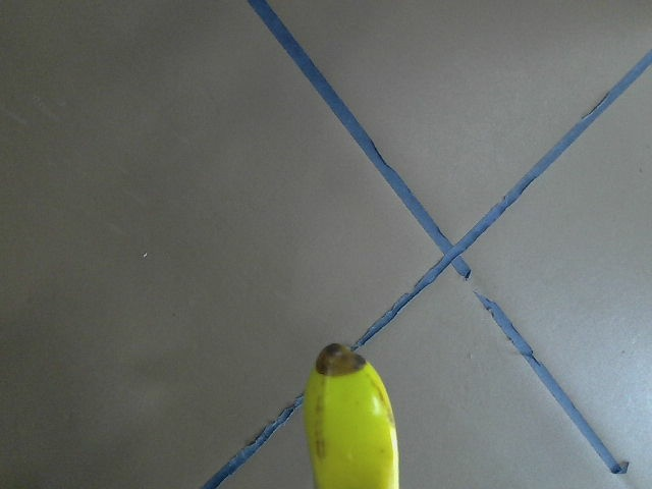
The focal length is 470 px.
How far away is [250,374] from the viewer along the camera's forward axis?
349mm

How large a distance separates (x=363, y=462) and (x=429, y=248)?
0.243m

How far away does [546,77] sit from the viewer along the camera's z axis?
0.379 metres

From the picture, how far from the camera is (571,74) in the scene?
1.263 ft

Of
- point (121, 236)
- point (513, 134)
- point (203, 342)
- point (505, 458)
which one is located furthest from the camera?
point (505, 458)

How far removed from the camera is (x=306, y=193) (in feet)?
1.114

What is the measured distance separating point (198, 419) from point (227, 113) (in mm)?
218

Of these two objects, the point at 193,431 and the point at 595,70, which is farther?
the point at 595,70

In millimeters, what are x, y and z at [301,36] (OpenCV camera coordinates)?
(-17, -144, 322)

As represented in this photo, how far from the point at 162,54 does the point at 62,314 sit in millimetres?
179

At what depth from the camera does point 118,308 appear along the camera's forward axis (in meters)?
0.317

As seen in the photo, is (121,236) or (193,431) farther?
(193,431)

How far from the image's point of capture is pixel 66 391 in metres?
0.316

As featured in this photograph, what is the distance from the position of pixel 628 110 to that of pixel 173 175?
0.379m

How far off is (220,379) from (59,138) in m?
0.193

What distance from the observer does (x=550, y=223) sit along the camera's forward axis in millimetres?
402

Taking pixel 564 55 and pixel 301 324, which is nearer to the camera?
pixel 301 324

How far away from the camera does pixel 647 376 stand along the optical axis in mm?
463

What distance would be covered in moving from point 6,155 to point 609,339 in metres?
0.504

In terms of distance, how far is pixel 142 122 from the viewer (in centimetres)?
30.3

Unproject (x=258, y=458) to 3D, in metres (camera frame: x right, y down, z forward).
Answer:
(-0.052, 0.162, 0.362)

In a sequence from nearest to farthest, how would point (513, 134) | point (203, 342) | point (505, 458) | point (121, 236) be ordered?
point (121, 236), point (203, 342), point (513, 134), point (505, 458)

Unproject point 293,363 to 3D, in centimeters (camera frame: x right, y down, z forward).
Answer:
(-2.5, 8.8, 35.8)
